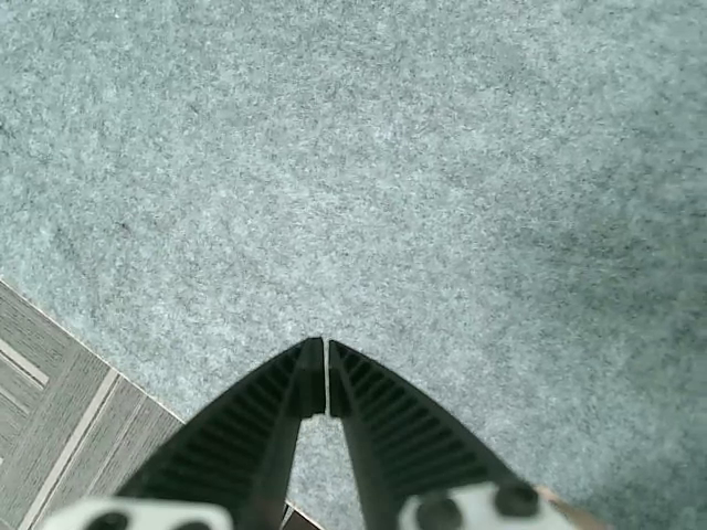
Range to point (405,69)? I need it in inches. 8.8 inches from the camera.
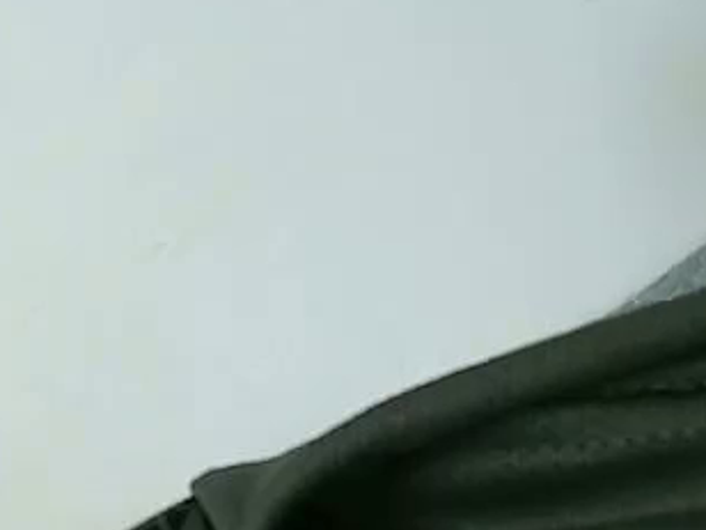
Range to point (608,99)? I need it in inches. 14.2 inches from the camera.
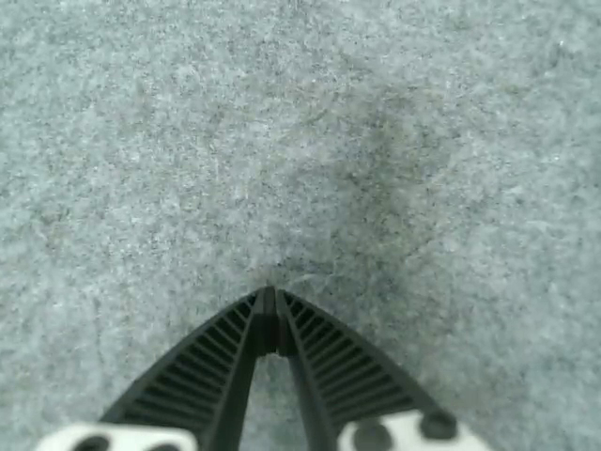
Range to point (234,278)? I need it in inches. 5.8 inches from the camera.
